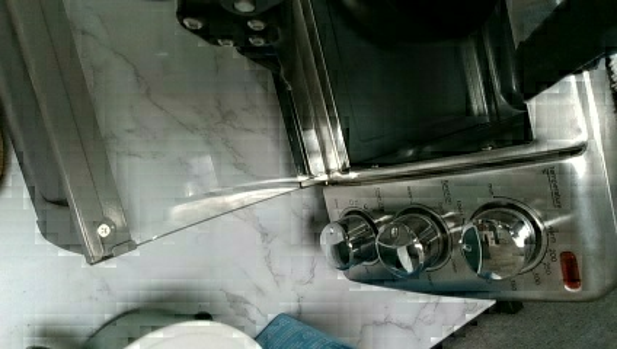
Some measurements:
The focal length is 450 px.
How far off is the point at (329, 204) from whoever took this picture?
34.2 cm.
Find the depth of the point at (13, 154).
25.8 cm.
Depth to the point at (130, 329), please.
27.1 cm.
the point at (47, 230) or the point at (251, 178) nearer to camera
The point at (47, 230).
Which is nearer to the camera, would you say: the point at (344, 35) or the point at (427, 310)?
The point at (344, 35).
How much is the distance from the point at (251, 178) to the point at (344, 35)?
13.8 cm.
